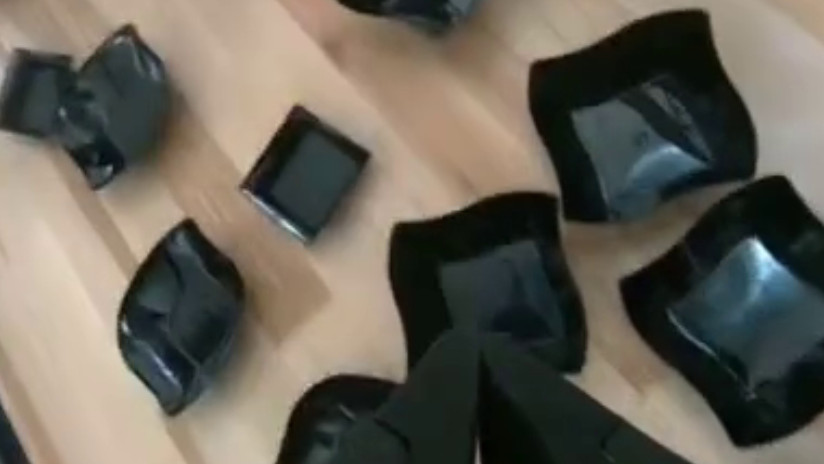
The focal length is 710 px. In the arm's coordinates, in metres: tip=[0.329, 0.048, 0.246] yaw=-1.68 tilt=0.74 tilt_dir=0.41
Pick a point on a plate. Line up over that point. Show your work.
Plate: pixel (491, 282)
Spot straight below the gripper: (648, 409)
Gap right in the picture ~ -0.069 m
Gap up in the picture ~ 0.063 m
Picture right, in the arm's axes = (cos(yaw), sin(yaw)) = (cos(-1.68), sin(-1.68)) = (-0.109, -0.994)
Picture up, in the arm's axes = (-sin(yaw), cos(yaw)) = (0.994, -0.109)
Move = gap right * picture right + gap up * picture up = -0.069 * (-0.109, -0.994) + 0.063 * (0.994, -0.109) = (0.070, 0.062) m
Target = tip + move = (0.329, 0.048) + (0.070, 0.062) = (0.399, 0.110) m
Length of the move = sqrt(0.070**2 + 0.062**2) = 0.094 m
Lined up before the move (within 0.02 m)? 0.094 >= 0.02, so no
